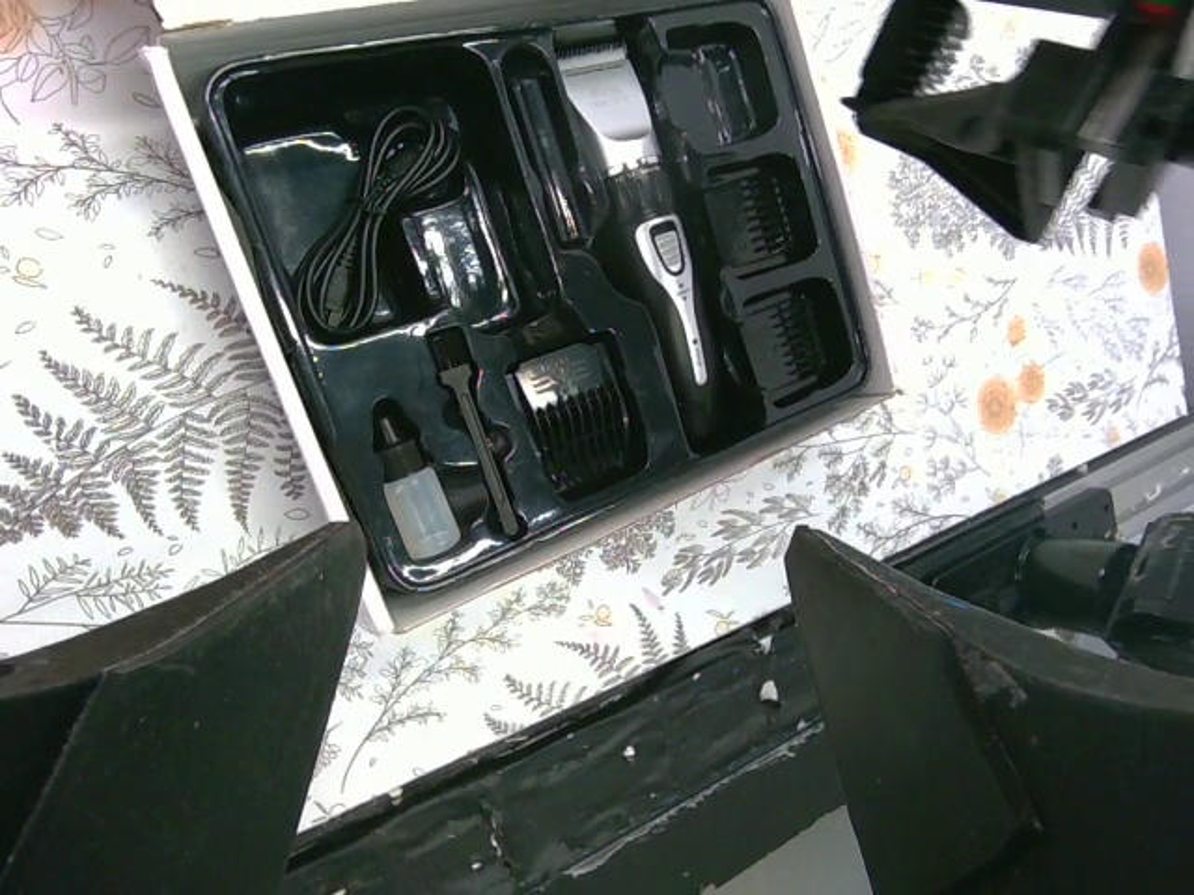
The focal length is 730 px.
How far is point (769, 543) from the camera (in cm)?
40.6
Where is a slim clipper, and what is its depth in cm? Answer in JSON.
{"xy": [640, 243], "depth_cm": 31.3}
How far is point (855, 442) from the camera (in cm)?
43.3
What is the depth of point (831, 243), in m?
0.35
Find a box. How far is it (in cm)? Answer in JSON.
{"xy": [437, 191], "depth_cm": 30.6}
